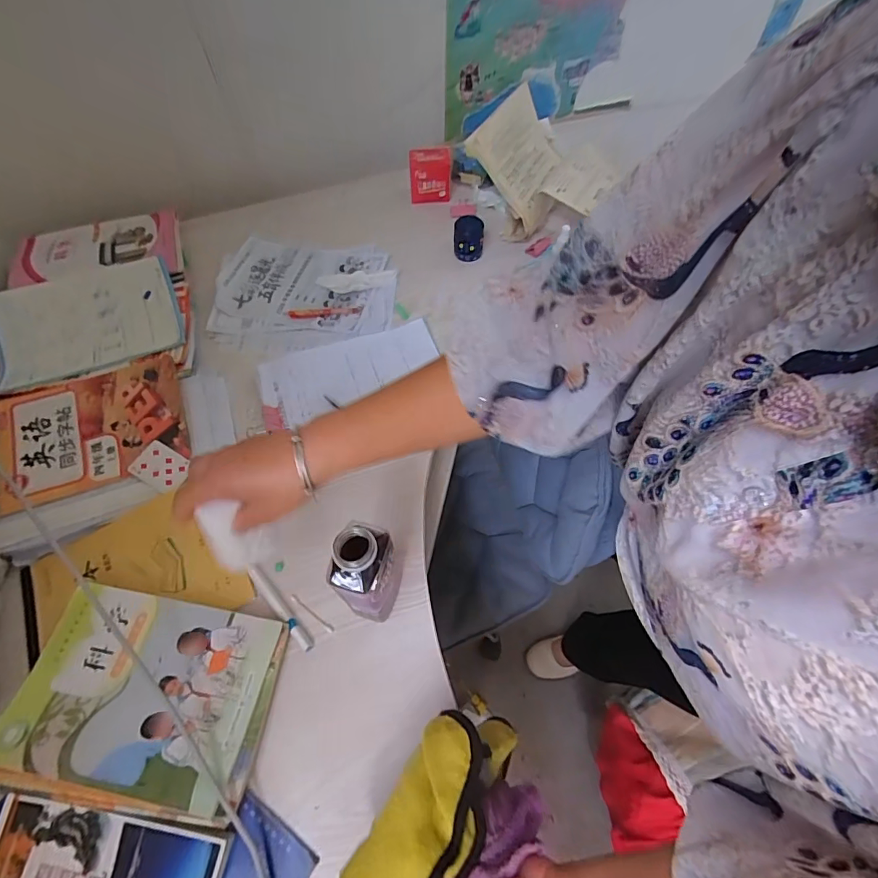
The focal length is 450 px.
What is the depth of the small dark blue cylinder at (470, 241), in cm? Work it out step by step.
Endpoints: (468, 214), (468, 262)
Physical size: about 9.3 cm
Size in the image = 262 - 214 = 48 px
Distance = focal length * physical size / size in the image = 450 * 9.3 / 48 = 87.2 cm
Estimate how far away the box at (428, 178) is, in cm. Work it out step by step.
Endpoints: (430, 147), (430, 203)
Physical size: about 12.0 cm
Size in the image = 203 - 147 = 56 px
Distance = focal length * physical size / size in the image = 450 * 12.0 / 56 = 96.4 cm
